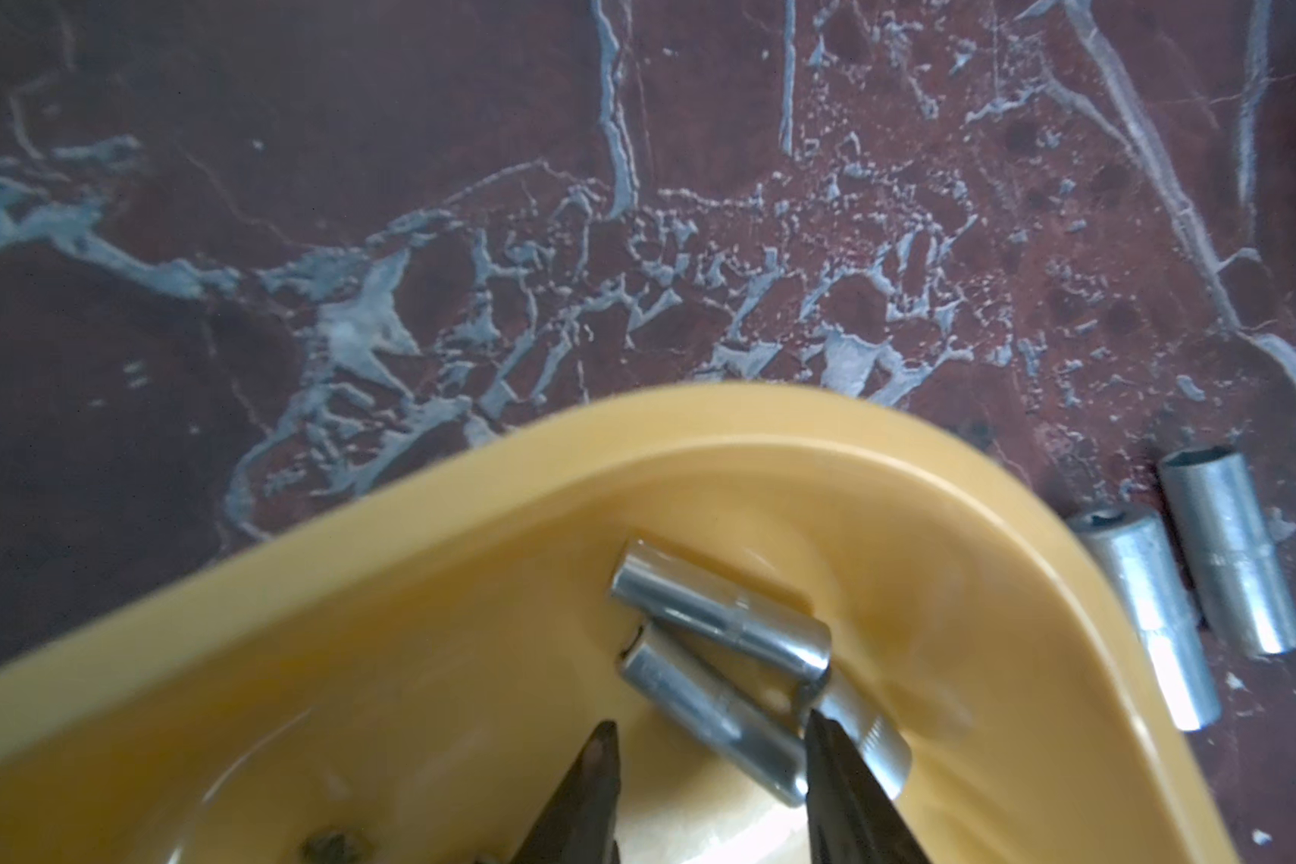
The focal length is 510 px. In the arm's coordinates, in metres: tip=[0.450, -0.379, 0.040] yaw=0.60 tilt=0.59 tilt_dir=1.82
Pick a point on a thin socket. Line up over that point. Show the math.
Thin socket: pixel (1250, 611)
Spot straight below the gripper: (712, 731)
Error right in the picture: about 0.137 m
Error up in the picture: about 0.014 m
Picture right, in the arm's axes = (cos(yaw), sin(yaw)) = (cos(0.60), sin(0.60)) = (0.825, 0.565)
Picture up, in the arm's axes = (-sin(yaw), cos(yaw)) = (-0.565, 0.825)
Move = error right * picture right + error up * picture up = 0.137 * (0.825, 0.565) + 0.014 * (-0.565, 0.825) = (0.105, 0.089) m
Target = tip + move = (0.450, -0.379) + (0.105, 0.089) = (0.555, -0.290) m
Length of the move = sqrt(0.105^2 + 0.089^2) = 0.138 m
Already lined up (within 0.02 m)? 0.138 >= 0.02, so no
